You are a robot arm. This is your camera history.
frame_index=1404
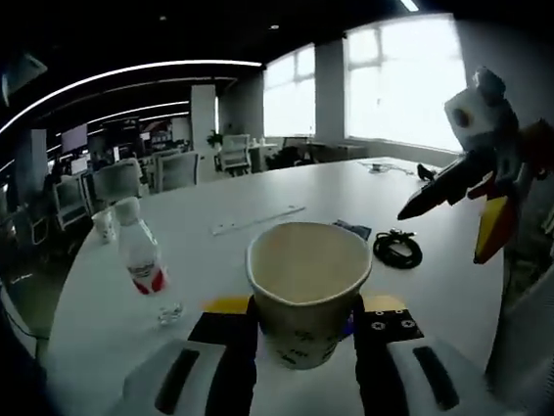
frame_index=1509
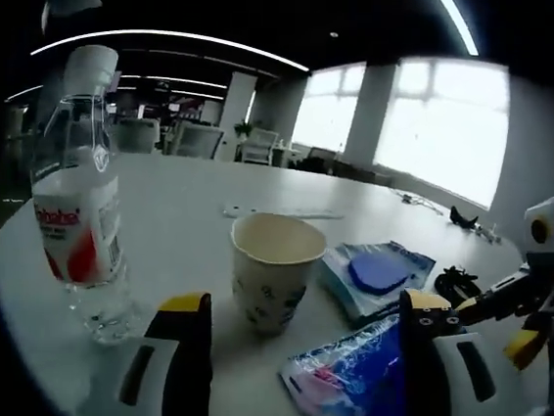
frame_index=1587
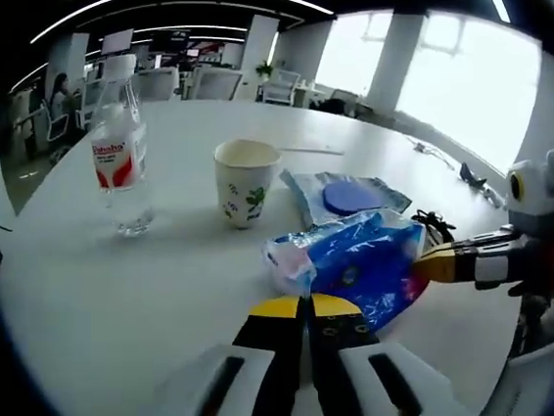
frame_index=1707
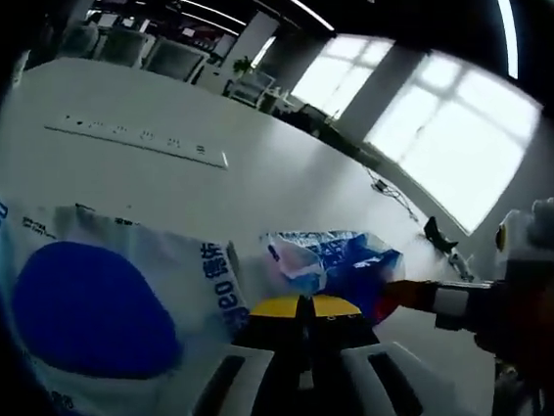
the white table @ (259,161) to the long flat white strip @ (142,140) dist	0.20 metres
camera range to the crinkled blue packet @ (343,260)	0.16 metres
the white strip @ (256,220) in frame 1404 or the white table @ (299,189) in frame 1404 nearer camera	the white strip
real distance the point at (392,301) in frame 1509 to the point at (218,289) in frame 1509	0.18 metres
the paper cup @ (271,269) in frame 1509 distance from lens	0.11 metres
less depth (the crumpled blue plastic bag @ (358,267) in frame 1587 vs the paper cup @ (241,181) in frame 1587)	the crumpled blue plastic bag
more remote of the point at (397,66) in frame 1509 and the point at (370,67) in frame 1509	the point at (370,67) in frame 1509
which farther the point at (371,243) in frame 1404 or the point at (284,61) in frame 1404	the point at (284,61) in frame 1404
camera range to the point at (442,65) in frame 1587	1.43 metres
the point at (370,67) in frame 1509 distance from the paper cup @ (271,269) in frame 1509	3.73 metres
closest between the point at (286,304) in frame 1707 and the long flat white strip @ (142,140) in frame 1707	the point at (286,304) in frame 1707
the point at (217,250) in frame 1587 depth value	0.20 metres
